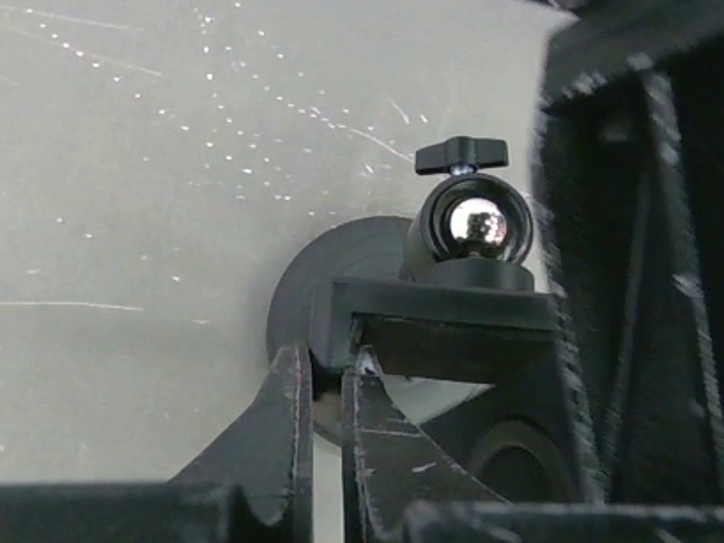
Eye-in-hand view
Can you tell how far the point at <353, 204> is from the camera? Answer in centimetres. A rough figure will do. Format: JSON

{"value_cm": 35}

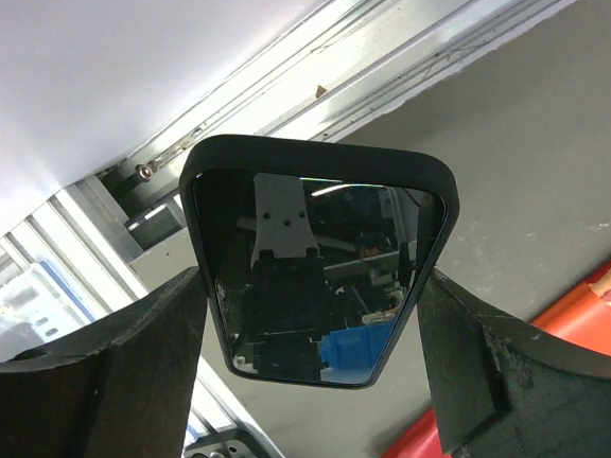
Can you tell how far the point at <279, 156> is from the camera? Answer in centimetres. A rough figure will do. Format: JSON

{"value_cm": 11}

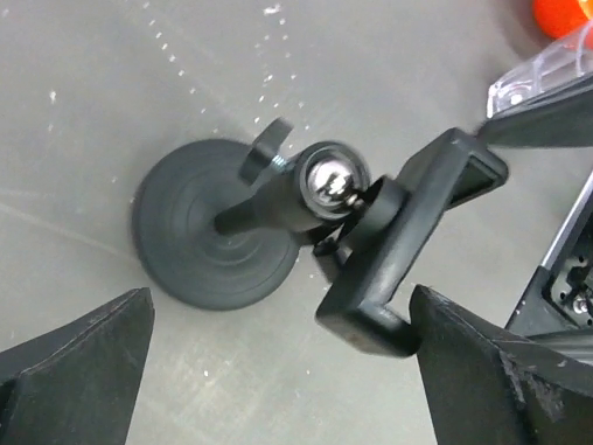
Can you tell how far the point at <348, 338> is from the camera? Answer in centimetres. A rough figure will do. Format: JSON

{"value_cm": 14}

